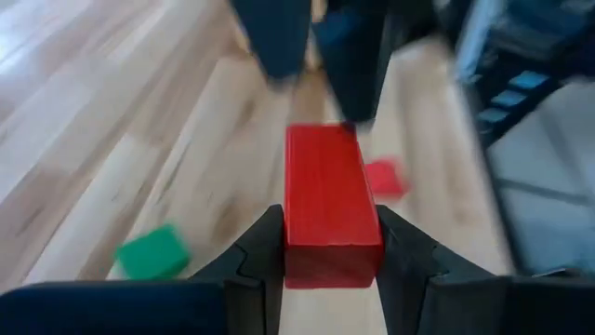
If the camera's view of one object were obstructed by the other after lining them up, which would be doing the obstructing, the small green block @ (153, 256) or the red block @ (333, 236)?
The red block

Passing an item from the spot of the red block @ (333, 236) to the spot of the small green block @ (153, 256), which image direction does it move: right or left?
Left

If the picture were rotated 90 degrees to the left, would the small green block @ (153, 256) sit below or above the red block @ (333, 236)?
Below

